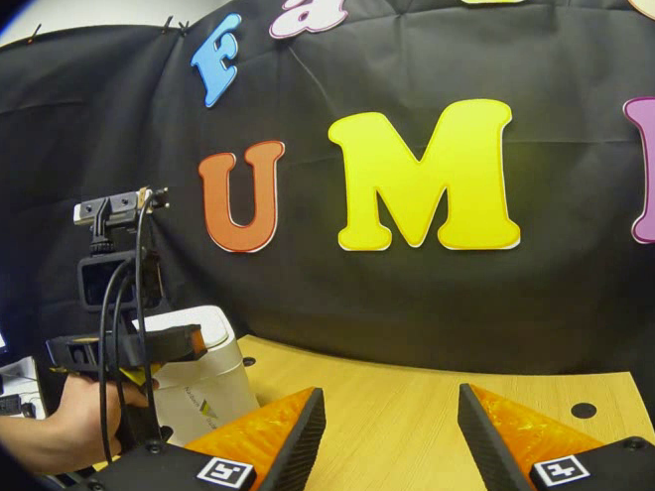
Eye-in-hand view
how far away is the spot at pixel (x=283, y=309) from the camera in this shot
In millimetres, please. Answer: 817 mm
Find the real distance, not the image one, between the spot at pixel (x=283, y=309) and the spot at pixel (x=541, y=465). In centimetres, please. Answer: 79.1 cm
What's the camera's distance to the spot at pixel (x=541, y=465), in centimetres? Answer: 5.5 cm
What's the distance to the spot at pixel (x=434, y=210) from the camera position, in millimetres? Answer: 564 mm
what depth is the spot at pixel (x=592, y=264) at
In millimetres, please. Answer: 423 mm
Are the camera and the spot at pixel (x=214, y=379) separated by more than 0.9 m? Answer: no
